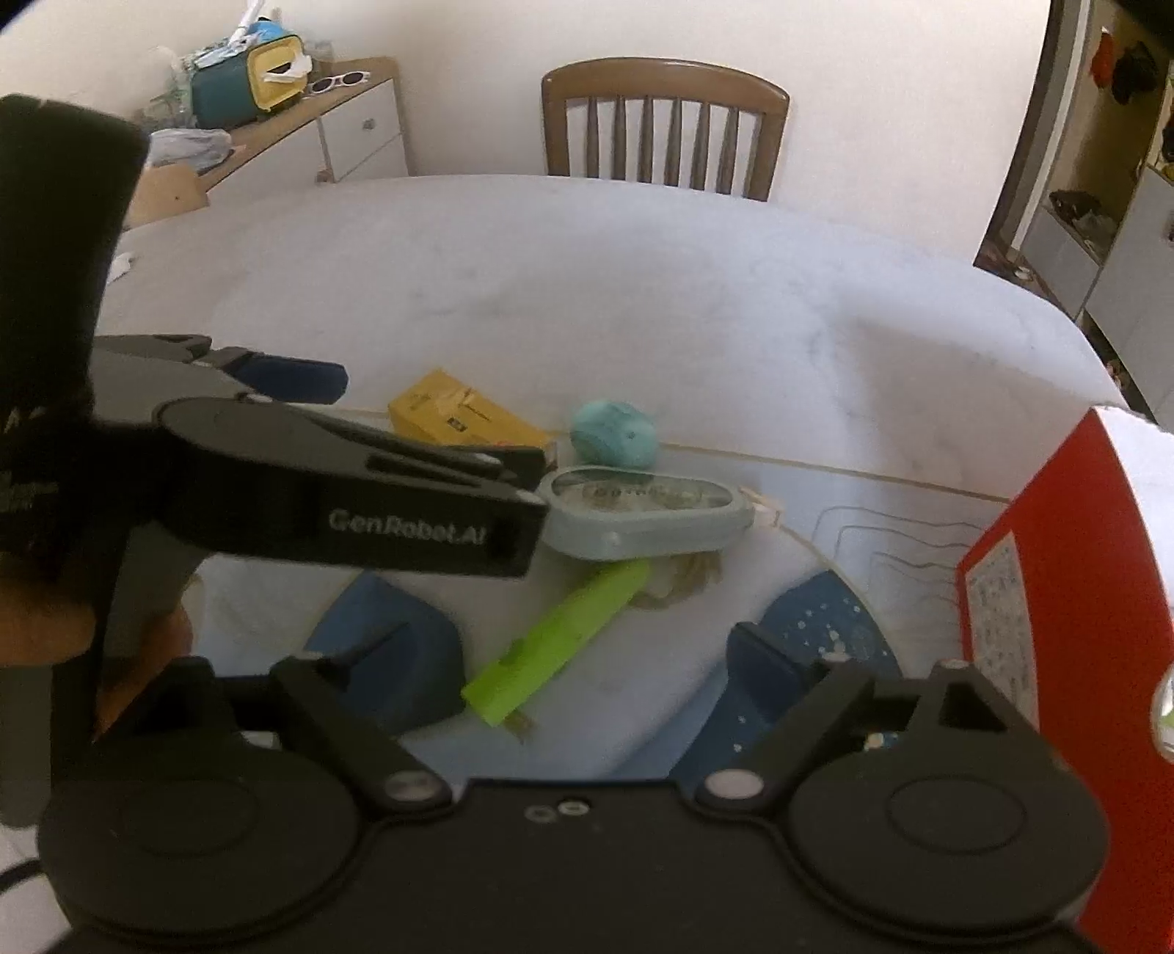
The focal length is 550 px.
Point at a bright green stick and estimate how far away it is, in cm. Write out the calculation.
Position in the image: (562, 643)
Opposite edges: (544, 616), (576, 652)
Apparent span = √((576 - 544)² + (652 - 616)²) = 48 px
True span ≈ 1.7 cm
Distance from the camera = focal length × true span / apparent span = 550 × 1.7 / 48 = 19.5 cm
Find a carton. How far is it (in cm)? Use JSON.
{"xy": [463, 419], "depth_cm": 22.5}
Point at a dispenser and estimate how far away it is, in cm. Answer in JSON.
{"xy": [646, 514], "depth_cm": 19.9}
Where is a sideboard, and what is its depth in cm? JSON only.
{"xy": [294, 140], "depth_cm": 62.2}
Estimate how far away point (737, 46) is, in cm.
71.6
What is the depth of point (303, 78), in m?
0.683
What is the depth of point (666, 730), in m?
0.183
